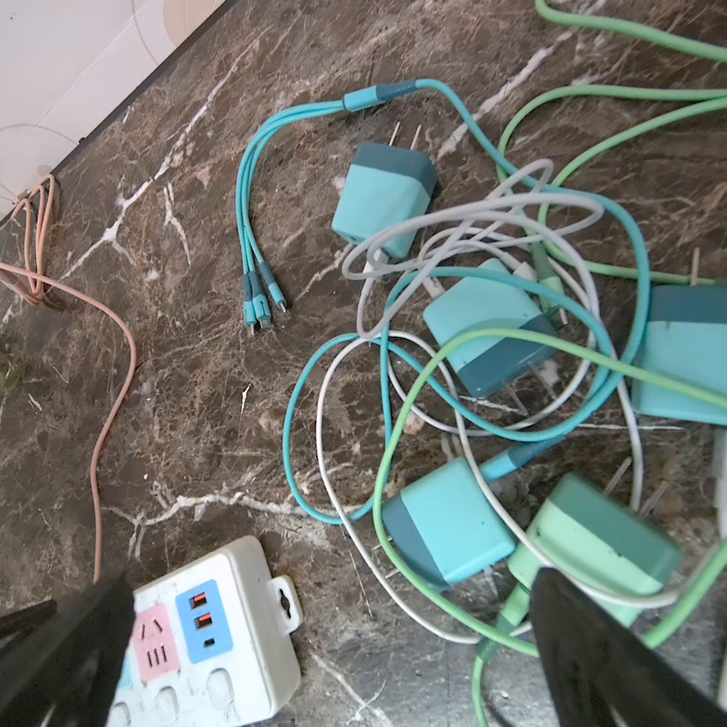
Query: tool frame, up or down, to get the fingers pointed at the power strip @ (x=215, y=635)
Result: down
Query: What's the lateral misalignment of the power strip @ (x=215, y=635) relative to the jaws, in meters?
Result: left by 0.062
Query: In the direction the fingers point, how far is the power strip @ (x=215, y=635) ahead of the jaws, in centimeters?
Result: 7.0
